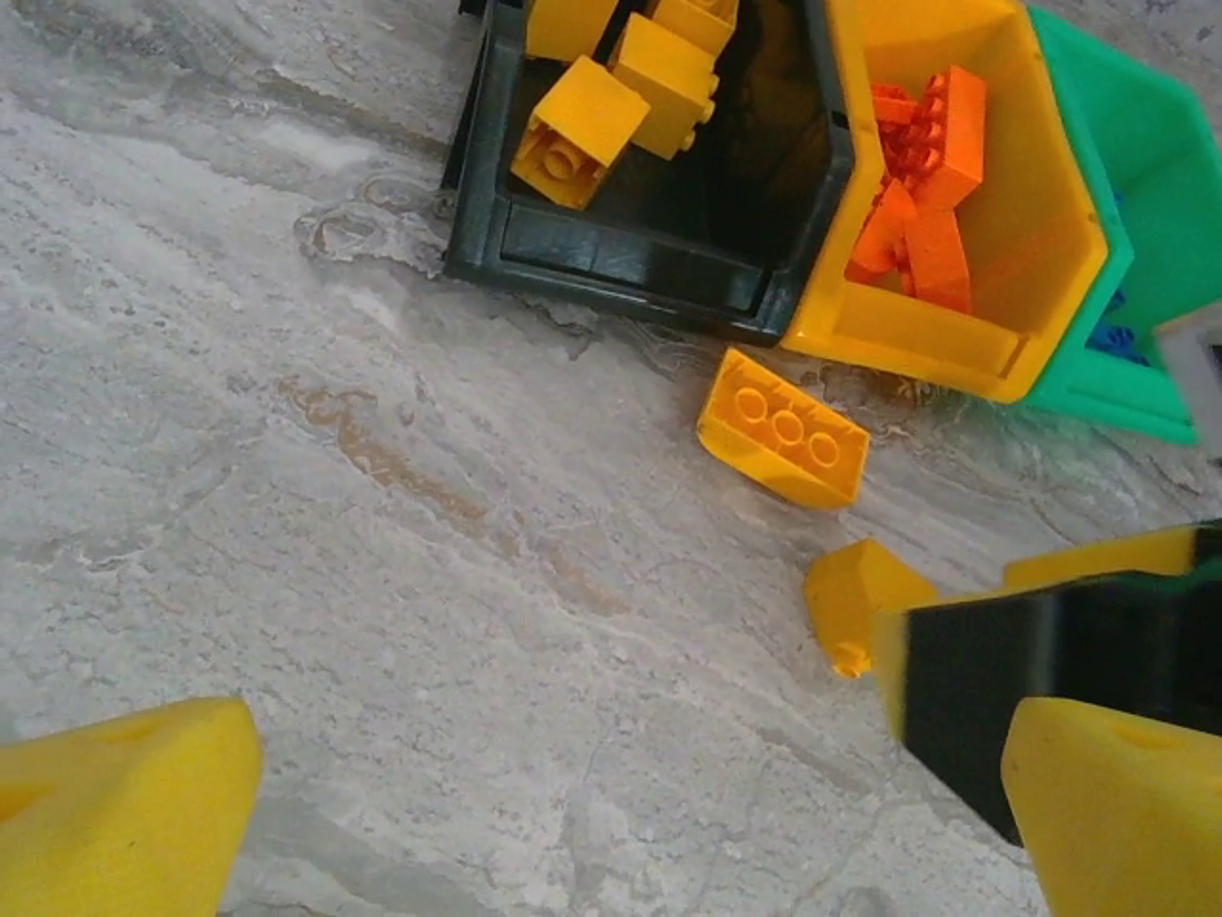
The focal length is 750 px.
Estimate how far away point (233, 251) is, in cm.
22.9
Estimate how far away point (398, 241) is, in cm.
25.4
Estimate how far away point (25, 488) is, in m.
0.186
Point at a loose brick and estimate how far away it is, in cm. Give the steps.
Position in the image: (783, 425)
Edges: (709, 391), (860, 485)
Size in pixels = sqrt((860 - 709)**2 + (485 - 391)**2) = 178 px
True size ~ 6.5 cm
Depth = focal length * true size / size in pixels = 750 * 6.5 / 178 = 27.4 cm
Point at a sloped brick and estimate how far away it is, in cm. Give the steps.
Position in the image: (854, 600)
Edges: (818, 642), (893, 556)
Size in pixels = sqrt((893 - 818)**2 + (642 - 556)**2) = 114 px
True size ~ 4.1 cm
Depth = focal length * true size / size in pixels = 750 * 4.1 / 114 = 27.0 cm
